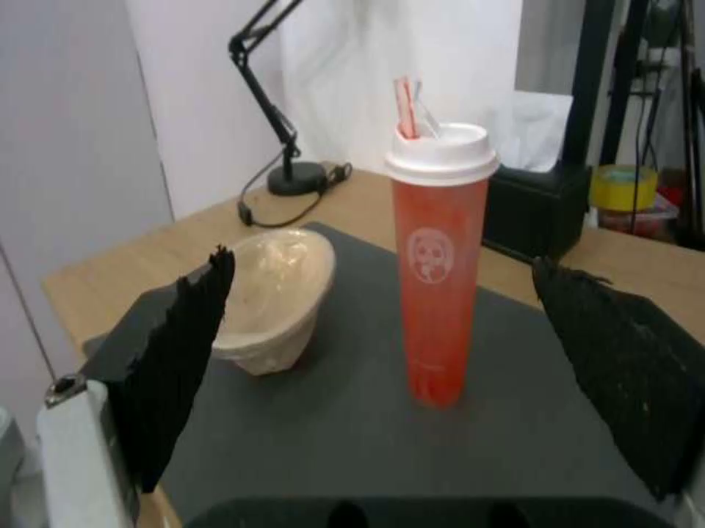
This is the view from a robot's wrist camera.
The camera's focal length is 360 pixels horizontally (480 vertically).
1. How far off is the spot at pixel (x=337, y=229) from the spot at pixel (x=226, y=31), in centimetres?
68.1 centimetres
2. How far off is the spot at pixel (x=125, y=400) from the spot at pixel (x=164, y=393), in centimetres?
1.2 centimetres
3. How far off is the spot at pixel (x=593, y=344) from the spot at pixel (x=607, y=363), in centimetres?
0.5 centimetres
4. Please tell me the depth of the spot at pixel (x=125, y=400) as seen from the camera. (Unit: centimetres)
6.8 centimetres
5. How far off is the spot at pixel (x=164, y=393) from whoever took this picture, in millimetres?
80 millimetres
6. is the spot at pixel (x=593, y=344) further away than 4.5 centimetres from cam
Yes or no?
yes
